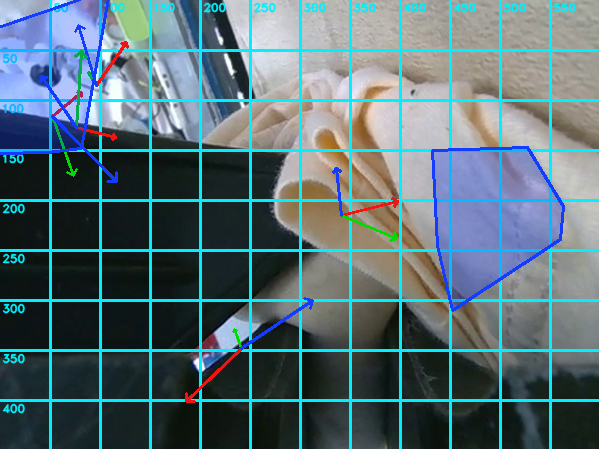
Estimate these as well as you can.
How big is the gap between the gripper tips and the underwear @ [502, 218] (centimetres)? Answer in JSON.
{"answer_cm": 8.5}
